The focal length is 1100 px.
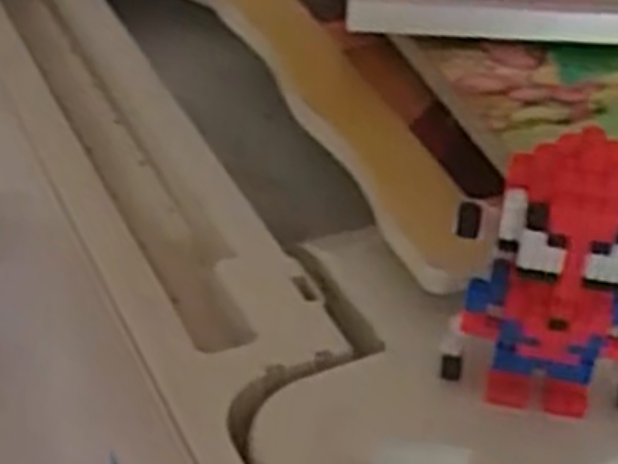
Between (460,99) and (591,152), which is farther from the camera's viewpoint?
(460,99)

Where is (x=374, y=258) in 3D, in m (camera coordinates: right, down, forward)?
(0.027, 0.011, 0.454)

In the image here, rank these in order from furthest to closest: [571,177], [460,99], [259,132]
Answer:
1. [259,132]
2. [460,99]
3. [571,177]

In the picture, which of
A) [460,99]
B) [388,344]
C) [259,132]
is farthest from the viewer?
[259,132]

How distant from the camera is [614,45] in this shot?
0.487 metres

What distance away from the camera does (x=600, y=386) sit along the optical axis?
0.395 meters

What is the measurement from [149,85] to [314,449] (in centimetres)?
27.5

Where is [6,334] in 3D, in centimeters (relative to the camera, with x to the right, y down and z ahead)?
(-23.9, 8.1, 89.3)

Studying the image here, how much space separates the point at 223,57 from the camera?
0.660 m

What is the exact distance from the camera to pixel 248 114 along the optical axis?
0.638 meters

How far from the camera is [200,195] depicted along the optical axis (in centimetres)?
51.1

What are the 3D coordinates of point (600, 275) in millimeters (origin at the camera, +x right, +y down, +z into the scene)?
(92, 14, 344)

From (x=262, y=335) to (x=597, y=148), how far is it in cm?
15.6

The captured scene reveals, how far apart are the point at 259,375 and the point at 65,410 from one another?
0.525m

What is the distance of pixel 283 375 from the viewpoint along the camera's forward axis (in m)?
0.407

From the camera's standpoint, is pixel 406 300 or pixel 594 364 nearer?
pixel 594 364

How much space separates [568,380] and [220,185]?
0.199m

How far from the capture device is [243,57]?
64.9cm

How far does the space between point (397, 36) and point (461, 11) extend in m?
0.035

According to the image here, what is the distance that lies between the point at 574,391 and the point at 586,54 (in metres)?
0.172

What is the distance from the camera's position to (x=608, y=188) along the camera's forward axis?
335 millimetres

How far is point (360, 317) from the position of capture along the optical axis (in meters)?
0.441

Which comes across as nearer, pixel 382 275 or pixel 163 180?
pixel 382 275
